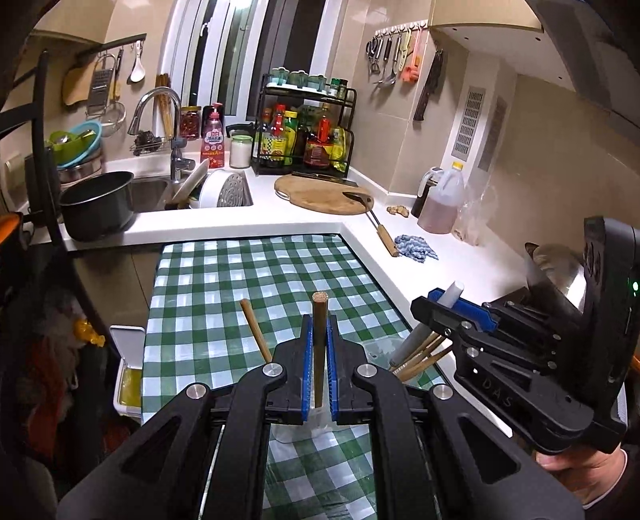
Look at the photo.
How far from the camera would you say point x=240, y=63 is? -> Around 806 mm.
What's the depth to point x=224, y=63? -> Around 780 mm.
How far back from the lens is point x=382, y=59? -> Around 699 mm.
What is the Euclidean distance between point x=149, y=120 and point x=167, y=240? -> Around 673 mm.
How far does point x=429, y=313 lie from the point of view of this shot? -> Around 154 mm.
Could you figure out which of point x=305, y=223 and point x=167, y=240 is farther away? -> Point x=305, y=223.
Estimate the camera's range to point x=149, y=120. -> Around 724 mm.
